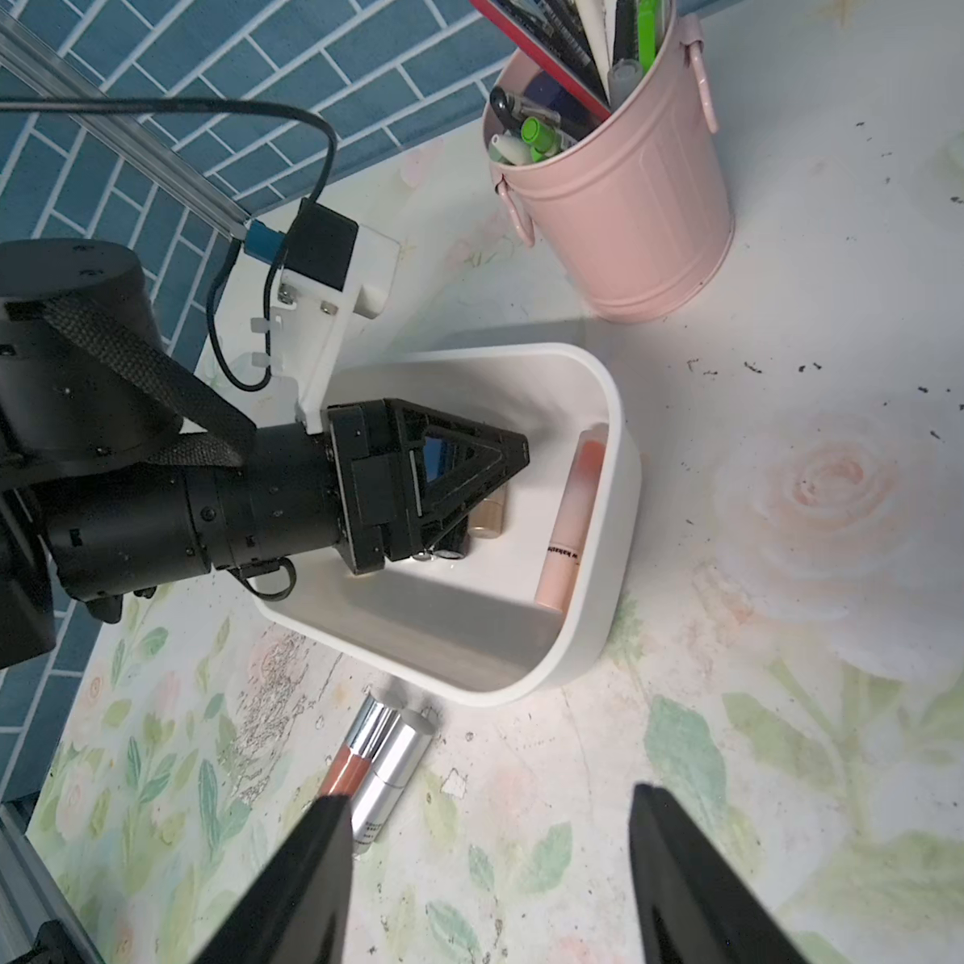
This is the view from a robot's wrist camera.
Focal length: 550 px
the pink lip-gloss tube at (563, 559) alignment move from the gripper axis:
Right: 44 mm; down: 66 mm.
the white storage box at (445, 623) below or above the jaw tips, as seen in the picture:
Above.
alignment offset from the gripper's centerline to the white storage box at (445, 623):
Left: 22 mm; down: 128 mm.
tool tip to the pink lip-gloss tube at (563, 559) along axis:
182 mm.
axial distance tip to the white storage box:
210 mm.
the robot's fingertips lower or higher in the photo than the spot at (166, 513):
Lower.
